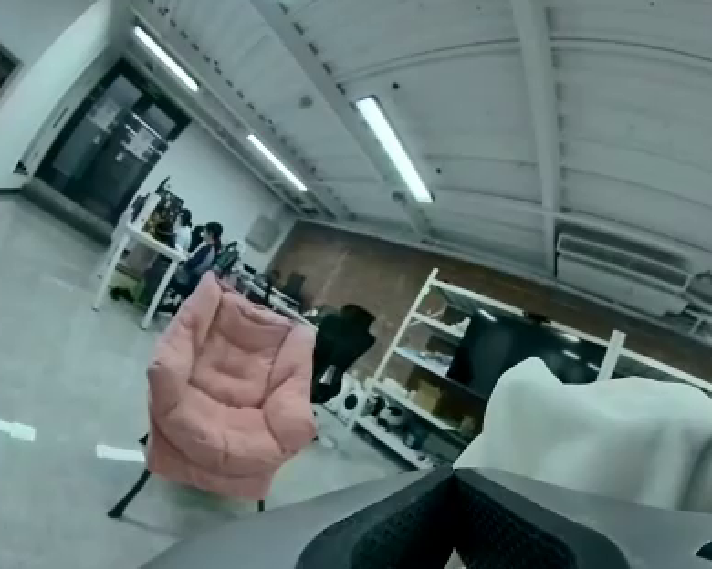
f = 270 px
1. Let me know the depth of the spot at pixel <588, 239>.
1.94 metres
2. what depth is the armchair near <227, 387> at
1.18 metres
3. Need depth of the spot at pixel <398, 216> from the camera.
4.48 metres
4. Estimate, in the real 3D scene, the distance from the armchair near <227, 387> to the spot at pixel <470, 318>.
2.06 metres
